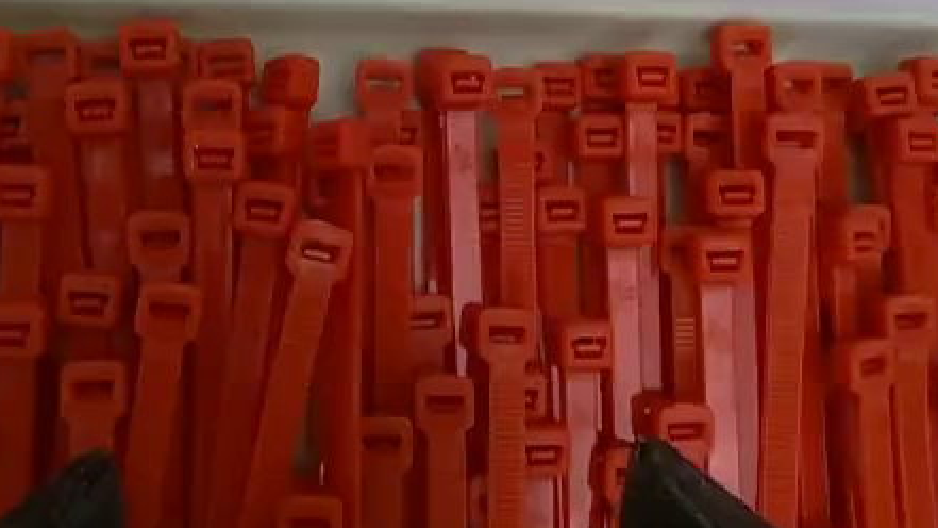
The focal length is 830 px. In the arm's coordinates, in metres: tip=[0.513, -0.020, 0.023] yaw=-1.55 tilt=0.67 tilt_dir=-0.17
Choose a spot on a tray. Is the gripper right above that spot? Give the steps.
Tray: pixel (311, 15)
Going straight down, the gripper lands at: (343, 455)
Offset right in the picture ≈ -0.006 m
Offset up in the picture ≈ 0.071 m
Picture right, in the arm's axes = (cos(yaw), sin(yaw)) = (cos(-1.55), sin(-1.55)) = (0.021, -1.000)
Picture up, in the arm's axes = (-sin(yaw), cos(yaw)) = (1.000, 0.021)
Move = offset right × picture right + offset up × picture up = -0.006 × (0.021, -1.000) + 0.071 × (1.000, 0.021) = (0.071, 0.007) m
Target = tip + move = (0.513, -0.020) + (0.071, 0.007) = (0.584, -0.013) m
Distance to move = √(0.071² + 0.007²) = 0.071 m
Lined up (within 0.02 m)? 0.071 ≥ 0.02, so no
